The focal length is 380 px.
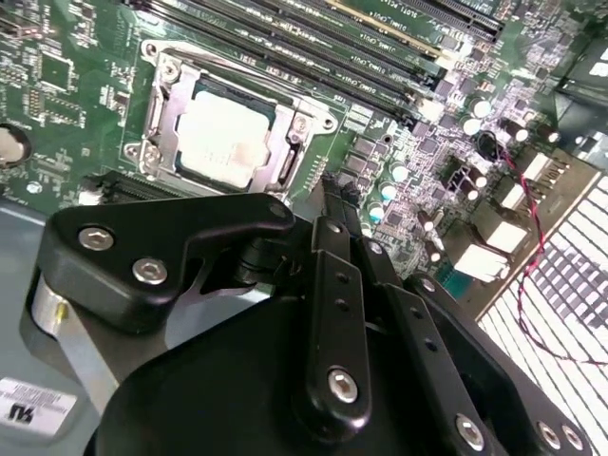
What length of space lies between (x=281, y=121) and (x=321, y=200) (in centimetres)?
6.4

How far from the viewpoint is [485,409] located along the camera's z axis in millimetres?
90

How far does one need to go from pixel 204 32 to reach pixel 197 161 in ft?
0.206

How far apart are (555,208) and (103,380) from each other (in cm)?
19.8

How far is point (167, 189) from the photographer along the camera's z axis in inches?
8.60

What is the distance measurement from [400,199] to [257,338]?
0.159m

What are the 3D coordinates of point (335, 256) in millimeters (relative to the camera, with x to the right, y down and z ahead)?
(9, 8, 101)

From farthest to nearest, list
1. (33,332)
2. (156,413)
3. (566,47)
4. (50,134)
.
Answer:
(50,134)
(566,47)
(33,332)
(156,413)

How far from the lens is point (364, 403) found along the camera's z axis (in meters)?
0.061

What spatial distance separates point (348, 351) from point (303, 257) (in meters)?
0.044

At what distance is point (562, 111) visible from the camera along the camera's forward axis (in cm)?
18.5

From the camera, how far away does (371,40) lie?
17.4 centimetres

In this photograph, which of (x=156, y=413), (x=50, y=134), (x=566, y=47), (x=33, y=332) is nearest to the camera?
(x=156, y=413)

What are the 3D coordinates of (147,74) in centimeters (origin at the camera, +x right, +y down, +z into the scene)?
(-7.8, -7.6, 18.9)

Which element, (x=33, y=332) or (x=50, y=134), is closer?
(x=33, y=332)

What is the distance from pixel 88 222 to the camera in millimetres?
74

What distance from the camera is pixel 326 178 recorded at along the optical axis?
0.161 metres

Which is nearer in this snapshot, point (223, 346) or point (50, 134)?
point (223, 346)

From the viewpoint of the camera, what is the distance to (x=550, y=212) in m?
0.183

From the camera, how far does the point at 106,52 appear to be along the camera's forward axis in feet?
0.607

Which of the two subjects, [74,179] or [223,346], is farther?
[74,179]

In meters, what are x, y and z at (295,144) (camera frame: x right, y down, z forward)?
(-0.003, -0.043, 0.198)

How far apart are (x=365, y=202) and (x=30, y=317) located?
170 millimetres
